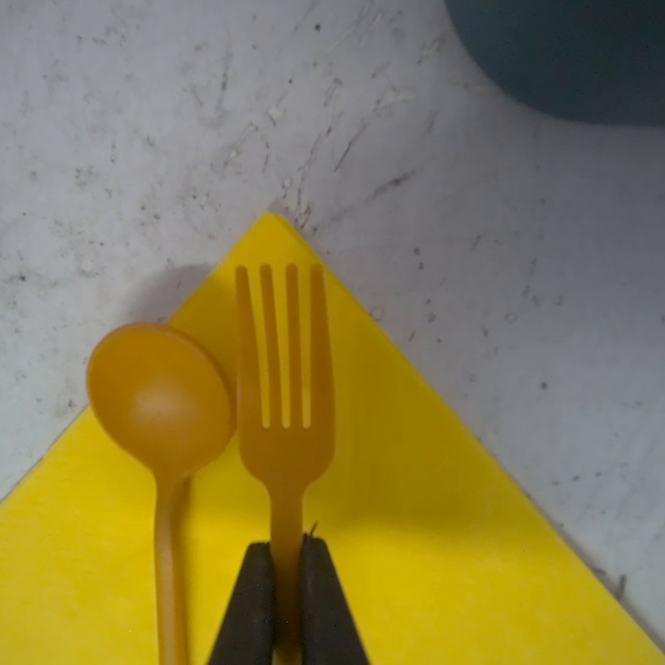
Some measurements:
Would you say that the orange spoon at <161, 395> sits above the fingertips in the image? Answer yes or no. Yes.
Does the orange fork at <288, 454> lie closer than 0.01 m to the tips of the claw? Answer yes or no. No.
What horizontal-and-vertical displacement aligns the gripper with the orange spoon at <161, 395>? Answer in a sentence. Lining up the fingers on the orange spoon at <161, 395> means moving them 0.030 m left and 0.027 m up.
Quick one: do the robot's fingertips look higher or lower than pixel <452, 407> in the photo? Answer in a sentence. In the photo, the robot's fingertips appear lower than pixel <452, 407>.
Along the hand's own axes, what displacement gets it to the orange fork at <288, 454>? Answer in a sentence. Using the gripper's own axes, the move from the fingertips to the orange fork at <288, 454> is 0.003 m right, 0.025 m up and 0.006 m forward.
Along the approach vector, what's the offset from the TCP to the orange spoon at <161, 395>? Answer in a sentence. Along the gripper's pointing direction, the orange spoon at <161, 395> lies ahead of the fingertips by 0.026 m.
